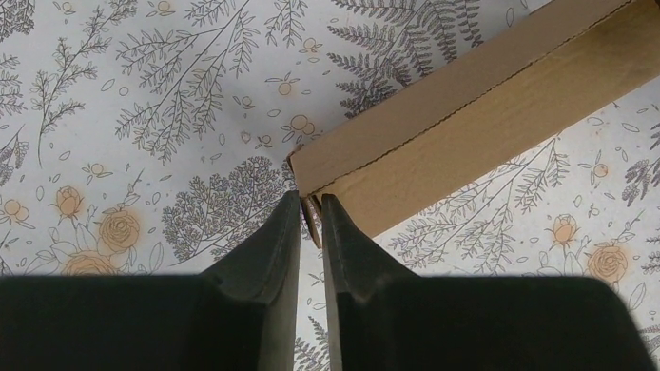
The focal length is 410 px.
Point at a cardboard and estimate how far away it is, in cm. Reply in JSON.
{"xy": [598, 40], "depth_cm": 17.7}
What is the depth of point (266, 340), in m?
0.07
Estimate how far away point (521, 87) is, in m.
0.18
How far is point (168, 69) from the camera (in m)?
0.27
